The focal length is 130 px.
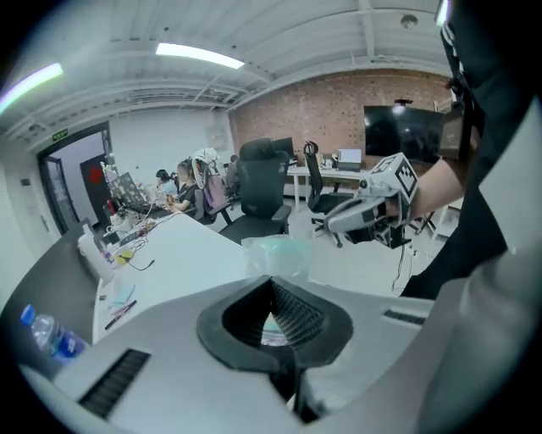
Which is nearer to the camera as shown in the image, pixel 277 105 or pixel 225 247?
pixel 225 247

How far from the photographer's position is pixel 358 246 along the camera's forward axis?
136.7cm

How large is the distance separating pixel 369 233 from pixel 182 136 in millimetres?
3879

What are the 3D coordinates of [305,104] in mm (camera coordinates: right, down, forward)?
(711, -2257, 2052)

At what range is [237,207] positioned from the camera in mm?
3053

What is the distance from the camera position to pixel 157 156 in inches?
86.57

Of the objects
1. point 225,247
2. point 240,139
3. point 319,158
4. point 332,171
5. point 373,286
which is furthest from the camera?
point 240,139

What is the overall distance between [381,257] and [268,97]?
375.7 centimetres

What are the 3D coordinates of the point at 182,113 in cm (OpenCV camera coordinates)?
(-220.5, -259.7, 231.2)

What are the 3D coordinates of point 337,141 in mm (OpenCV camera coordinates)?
(1273, -1404, 2055)

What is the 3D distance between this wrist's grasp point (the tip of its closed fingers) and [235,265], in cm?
30.7

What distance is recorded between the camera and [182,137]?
2521 millimetres

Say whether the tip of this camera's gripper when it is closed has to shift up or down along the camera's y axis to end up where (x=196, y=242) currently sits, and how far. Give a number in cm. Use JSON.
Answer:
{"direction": "down", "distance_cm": 5.9}

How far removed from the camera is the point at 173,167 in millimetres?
2538

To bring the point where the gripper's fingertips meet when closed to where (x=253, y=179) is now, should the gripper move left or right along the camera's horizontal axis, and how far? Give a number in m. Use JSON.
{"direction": "left", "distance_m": 0.156}

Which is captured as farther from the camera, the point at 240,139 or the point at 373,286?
the point at 240,139

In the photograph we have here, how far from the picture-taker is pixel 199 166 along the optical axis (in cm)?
121.6

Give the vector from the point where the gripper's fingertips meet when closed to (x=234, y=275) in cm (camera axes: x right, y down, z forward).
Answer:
(-11.2, 11.7, 23.2)

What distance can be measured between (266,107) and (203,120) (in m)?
1.753

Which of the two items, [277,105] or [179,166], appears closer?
[179,166]

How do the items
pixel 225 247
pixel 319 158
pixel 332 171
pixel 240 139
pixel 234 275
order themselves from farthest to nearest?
pixel 240 139 → pixel 319 158 → pixel 332 171 → pixel 225 247 → pixel 234 275

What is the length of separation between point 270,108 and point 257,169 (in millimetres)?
2559

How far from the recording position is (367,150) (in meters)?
1.520

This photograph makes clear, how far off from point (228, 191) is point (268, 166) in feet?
7.493

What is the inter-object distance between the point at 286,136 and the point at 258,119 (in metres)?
0.962

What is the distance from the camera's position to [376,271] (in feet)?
3.318

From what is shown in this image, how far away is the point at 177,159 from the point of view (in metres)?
2.577
